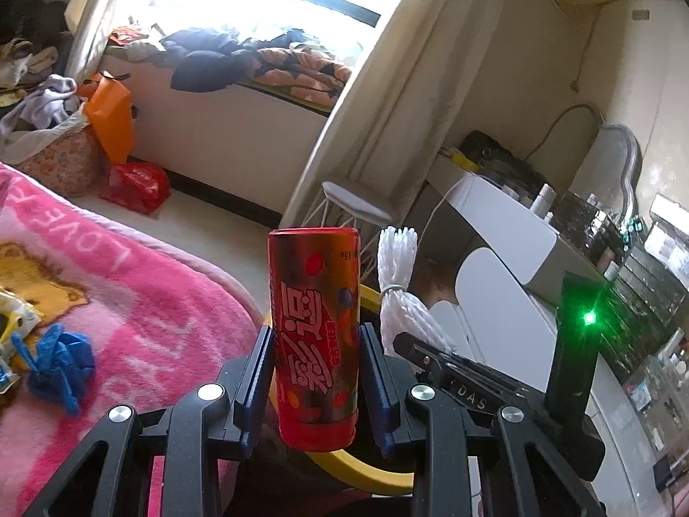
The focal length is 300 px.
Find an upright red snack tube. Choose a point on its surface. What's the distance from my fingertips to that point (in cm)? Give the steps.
Where the fingertips would meet: at (312, 343), depth: about 13.1 cm
Upright red snack tube: at (314, 340), depth: about 10.3 cm
Forward = object depth - fingertip depth = 10.3 - 13.1 = -2.8 cm
Right of the fingertips: about 0.1 cm
Down from the fingertips: about -0.8 cm
Straight-line distance = sqrt(forward^2 + right^2 + down^2) = sqrt((-2.8)^2 + 0.1^2 + (-0.8)^2) = 2.9 cm
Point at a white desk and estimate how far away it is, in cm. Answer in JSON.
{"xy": [500, 226], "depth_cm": 67.0}
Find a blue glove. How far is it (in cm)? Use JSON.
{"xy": [61, 360], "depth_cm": 16.0}
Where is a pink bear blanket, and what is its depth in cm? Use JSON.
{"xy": [125, 296], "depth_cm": 27.4}
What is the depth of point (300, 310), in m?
0.10
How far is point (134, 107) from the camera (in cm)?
124.5
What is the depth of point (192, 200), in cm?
149.1
